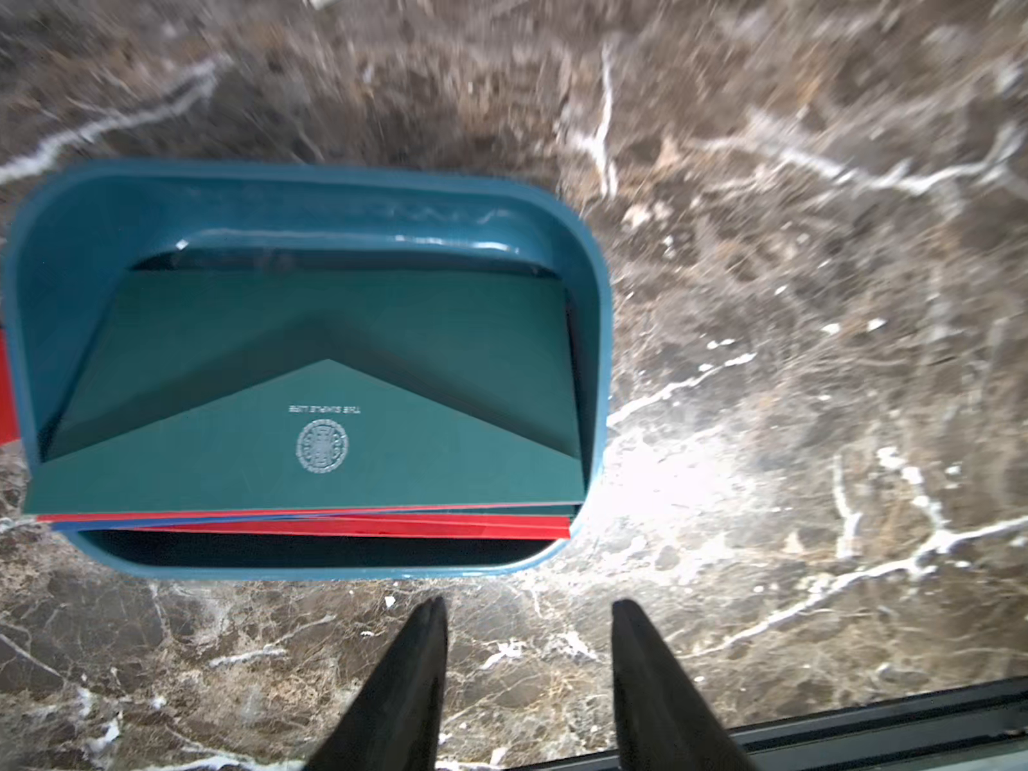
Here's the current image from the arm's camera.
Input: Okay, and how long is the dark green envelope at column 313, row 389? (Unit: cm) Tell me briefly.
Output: close to 21.8 cm
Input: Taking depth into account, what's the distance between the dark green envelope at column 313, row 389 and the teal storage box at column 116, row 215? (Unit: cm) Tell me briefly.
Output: Close to 11.3 cm.
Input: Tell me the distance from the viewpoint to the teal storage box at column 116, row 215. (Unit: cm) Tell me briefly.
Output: Approximately 18.7 cm.
